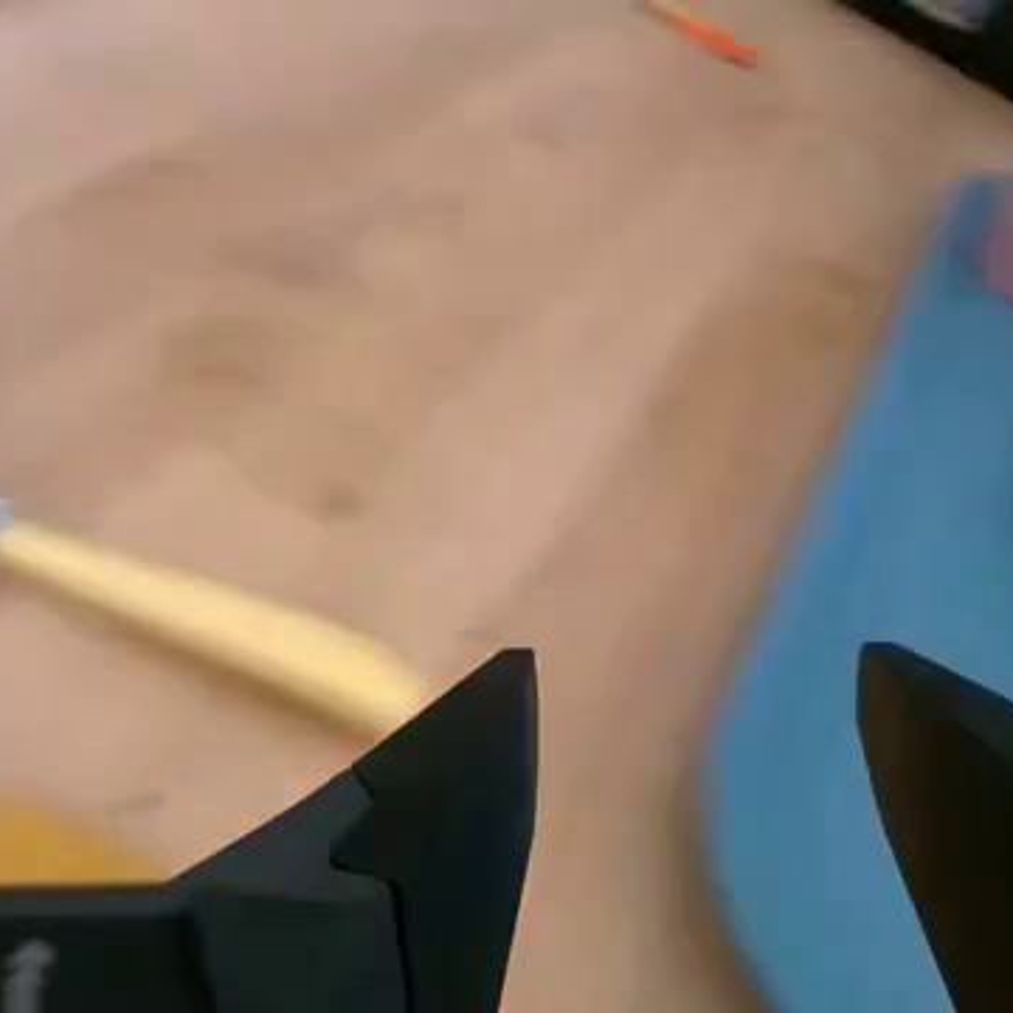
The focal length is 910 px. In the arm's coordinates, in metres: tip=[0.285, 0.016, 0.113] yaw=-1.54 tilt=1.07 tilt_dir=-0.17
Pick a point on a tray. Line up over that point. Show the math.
Tray: at (814, 747)
Where the gripper would land: (464, 931)
Error right in the image ≈ 0.091 m
Error up in the image ≈ 0.054 m
Image right, in the arm's axes = (cos(yaw), sin(yaw)) = (cos(-1.54), sin(-1.54)) = (0.031, -1.000)
Image up, in the arm's axes = (-sin(yaw), cos(yaw)) = (1.000, 0.031)
Move = error right · image right + error up · image up = 0.091 · (0.031, -1.000) + 0.054 · (1.000, 0.031) = (0.057, -0.089) m
New position = tip + move = (0.285, 0.016) + (0.057, -0.089) = (0.342, -0.073) m
Distance to move = √(0.057² + (-0.089)²) = 0.106 m
Lined up already (within 0.02 m)? 0.106 ≥ 0.02, so no
